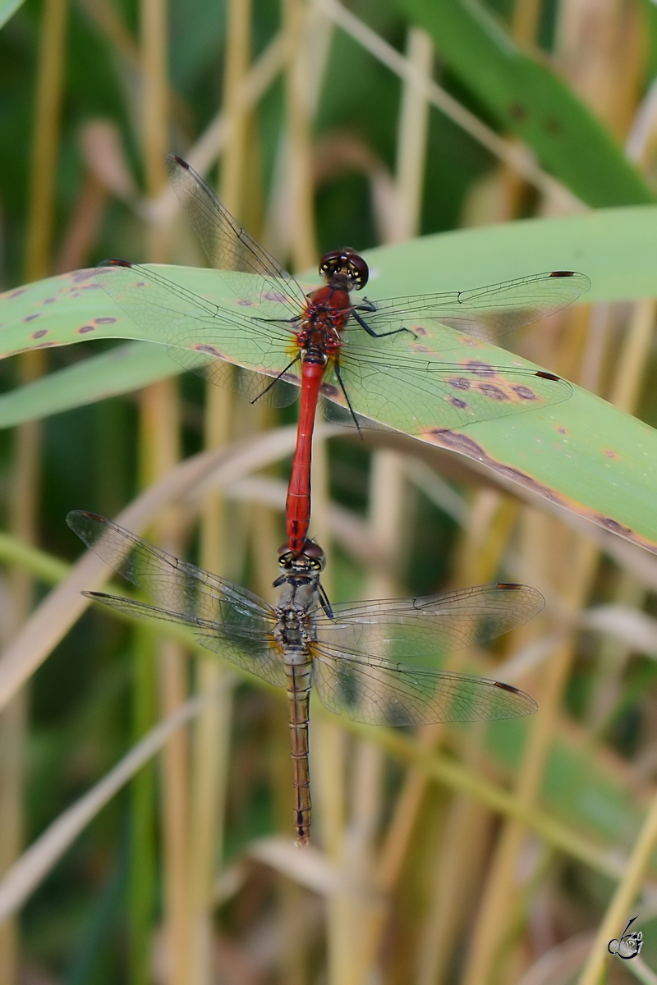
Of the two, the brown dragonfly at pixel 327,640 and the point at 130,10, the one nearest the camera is the brown dragonfly at pixel 327,640.
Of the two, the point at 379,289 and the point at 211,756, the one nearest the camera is the point at 379,289.
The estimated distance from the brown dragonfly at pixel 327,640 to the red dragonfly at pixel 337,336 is 3.7 cm.
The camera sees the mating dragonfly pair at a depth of 14.4 cm.
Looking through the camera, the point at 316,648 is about 16.3 cm away.
